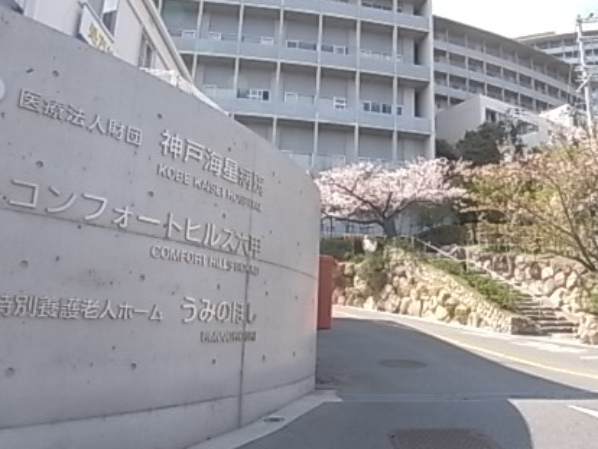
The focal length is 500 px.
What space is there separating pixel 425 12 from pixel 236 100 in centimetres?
1594

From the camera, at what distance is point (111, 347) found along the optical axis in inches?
158

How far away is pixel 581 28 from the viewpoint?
27.6 meters

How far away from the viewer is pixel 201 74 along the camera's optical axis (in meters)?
33.3

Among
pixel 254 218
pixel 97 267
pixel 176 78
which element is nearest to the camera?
pixel 97 267

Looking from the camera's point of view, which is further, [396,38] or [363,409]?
[396,38]

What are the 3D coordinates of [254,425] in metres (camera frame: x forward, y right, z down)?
(5.35, -0.44, 2.09)

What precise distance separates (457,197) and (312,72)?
14188 millimetres

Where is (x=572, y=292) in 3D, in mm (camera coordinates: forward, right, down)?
(14941, 8538, 2120)

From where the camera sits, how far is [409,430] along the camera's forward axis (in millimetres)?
5116

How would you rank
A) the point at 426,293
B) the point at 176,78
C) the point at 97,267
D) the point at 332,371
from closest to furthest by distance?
the point at 97,267 < the point at 176,78 < the point at 332,371 < the point at 426,293

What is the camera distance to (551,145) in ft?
58.5

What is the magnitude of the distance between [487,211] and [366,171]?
24.2 ft

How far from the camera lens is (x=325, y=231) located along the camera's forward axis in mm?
28031

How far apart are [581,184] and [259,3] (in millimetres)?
25998

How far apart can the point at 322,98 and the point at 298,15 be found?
21.4 ft

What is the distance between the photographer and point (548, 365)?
30.1ft

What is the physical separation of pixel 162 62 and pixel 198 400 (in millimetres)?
11140

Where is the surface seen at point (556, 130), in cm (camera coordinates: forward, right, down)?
(1796, 967, -353)

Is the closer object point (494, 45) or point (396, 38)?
point (396, 38)

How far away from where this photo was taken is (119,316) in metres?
4.06

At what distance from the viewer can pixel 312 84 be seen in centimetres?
3362

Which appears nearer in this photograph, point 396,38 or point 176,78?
point 176,78
